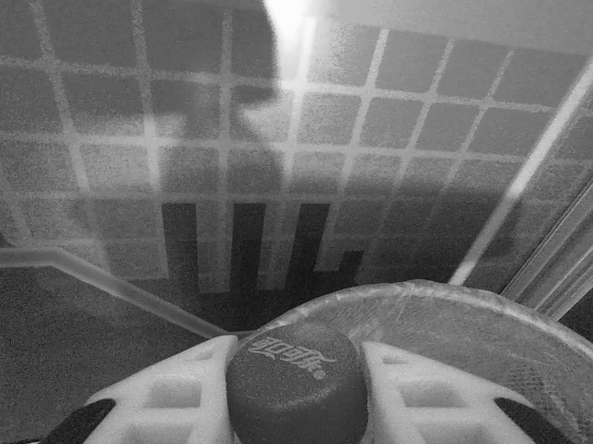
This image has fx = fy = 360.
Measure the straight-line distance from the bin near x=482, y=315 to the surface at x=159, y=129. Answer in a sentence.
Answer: I get 0.21 m.
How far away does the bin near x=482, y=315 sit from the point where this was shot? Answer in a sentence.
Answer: I'd say 0.21 m.
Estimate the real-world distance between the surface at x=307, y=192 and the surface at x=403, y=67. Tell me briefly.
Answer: 0.09 m or so.
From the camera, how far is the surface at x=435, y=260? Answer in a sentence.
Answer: The depth is 0.30 m.
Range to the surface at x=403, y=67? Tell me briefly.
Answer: Depth: 0.19 m.
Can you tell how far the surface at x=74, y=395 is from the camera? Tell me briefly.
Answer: 0.32 m.
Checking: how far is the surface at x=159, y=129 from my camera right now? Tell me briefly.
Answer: Approximately 0.19 m.
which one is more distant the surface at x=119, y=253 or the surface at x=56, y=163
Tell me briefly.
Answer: The surface at x=119, y=253, I'd say.
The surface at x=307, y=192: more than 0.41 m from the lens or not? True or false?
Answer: False.
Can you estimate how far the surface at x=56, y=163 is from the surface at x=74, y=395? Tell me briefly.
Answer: Around 0.24 m, point to point.
